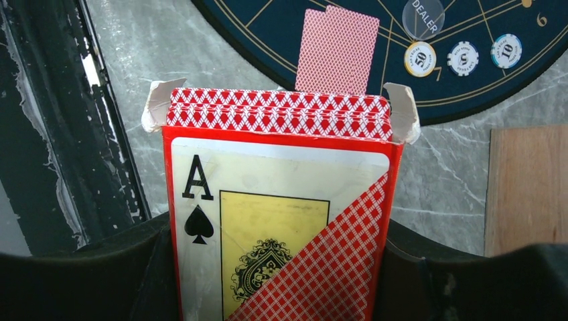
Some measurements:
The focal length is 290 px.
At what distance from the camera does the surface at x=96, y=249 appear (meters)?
0.073m
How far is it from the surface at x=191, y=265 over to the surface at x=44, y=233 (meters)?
0.314m
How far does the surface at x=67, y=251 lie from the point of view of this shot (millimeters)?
307mm
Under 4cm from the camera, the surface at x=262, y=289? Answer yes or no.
No
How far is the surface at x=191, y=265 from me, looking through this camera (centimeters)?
9.0cm
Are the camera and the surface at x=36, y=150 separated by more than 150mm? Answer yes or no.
Yes
